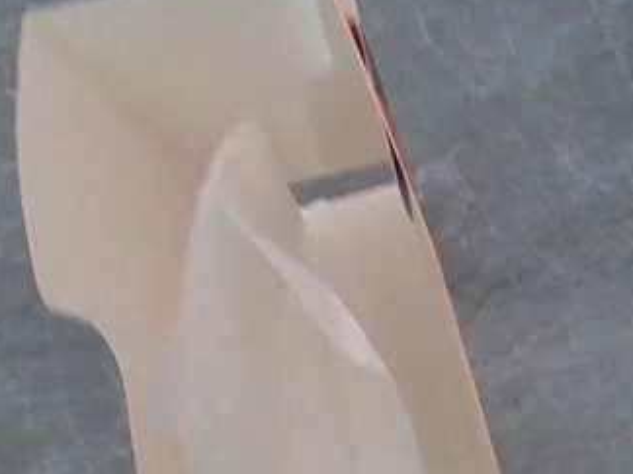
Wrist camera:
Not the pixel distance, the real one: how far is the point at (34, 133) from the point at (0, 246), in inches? 5.4 inches
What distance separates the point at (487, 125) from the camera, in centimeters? 25.1 centimeters
